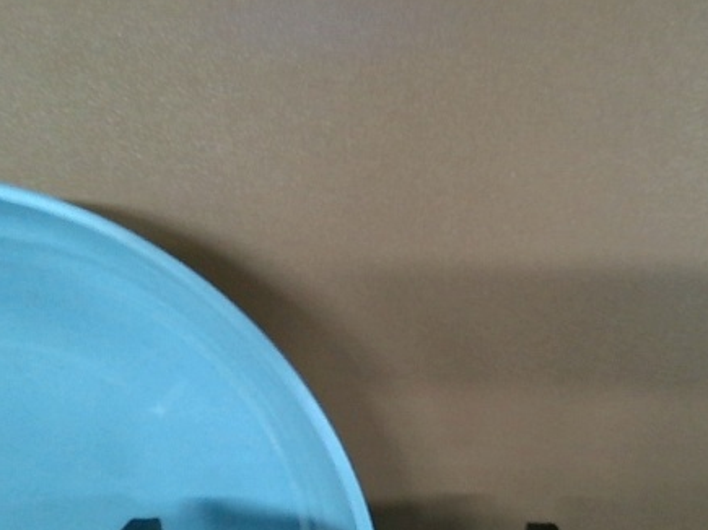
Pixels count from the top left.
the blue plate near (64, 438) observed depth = 0.16 m
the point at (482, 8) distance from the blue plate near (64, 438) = 0.14 m
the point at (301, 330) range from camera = 0.16 m
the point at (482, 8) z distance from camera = 0.15 m
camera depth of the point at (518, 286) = 0.15 m
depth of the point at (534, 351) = 0.15 m
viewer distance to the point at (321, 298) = 0.16 m
